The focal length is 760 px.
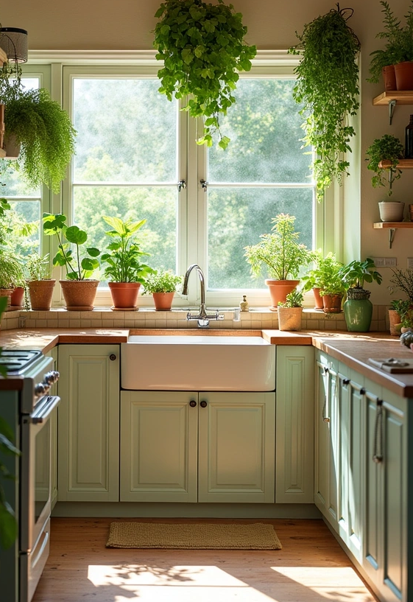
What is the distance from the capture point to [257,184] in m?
4.54

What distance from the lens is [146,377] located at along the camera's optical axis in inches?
152

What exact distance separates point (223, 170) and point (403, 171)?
106 centimetres

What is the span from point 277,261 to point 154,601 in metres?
2.08

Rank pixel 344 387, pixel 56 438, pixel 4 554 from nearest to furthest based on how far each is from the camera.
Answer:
pixel 4 554 < pixel 344 387 < pixel 56 438

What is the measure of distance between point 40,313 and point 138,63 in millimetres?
1579

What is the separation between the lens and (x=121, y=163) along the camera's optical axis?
4.55m

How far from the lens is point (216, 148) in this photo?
14.9ft

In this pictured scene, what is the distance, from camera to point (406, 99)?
13.4 ft

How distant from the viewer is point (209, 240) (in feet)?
15.0

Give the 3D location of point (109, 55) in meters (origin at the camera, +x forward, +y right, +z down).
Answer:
(4.33, -0.56, -1.42)

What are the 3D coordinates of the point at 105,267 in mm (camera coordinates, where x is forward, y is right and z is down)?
(4583, -613, -201)

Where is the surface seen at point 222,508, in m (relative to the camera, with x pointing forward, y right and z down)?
(3.96, 0.08, 1.08)

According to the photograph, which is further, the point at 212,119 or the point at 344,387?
the point at 212,119

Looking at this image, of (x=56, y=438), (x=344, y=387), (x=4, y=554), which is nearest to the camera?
(x=4, y=554)

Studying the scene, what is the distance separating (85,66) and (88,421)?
2102 millimetres

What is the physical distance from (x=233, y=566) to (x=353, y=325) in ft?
4.84

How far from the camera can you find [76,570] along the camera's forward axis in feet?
10.7

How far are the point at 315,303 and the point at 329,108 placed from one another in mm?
1157

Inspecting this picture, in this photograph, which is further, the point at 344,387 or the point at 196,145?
the point at 196,145

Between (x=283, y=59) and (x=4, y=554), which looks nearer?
(x=4, y=554)

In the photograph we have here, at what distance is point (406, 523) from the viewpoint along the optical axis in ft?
7.90

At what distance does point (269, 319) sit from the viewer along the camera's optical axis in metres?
4.34
